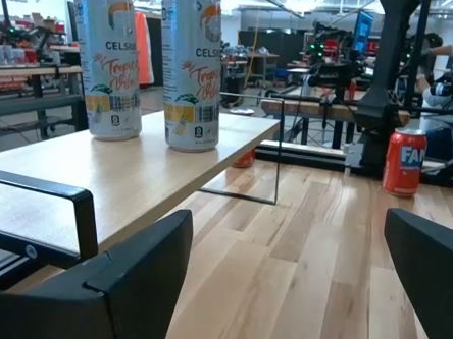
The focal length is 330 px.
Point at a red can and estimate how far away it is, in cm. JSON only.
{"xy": [406, 150], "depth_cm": 61.2}
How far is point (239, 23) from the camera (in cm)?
410.3
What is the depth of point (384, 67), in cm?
66.3
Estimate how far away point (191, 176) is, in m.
0.282
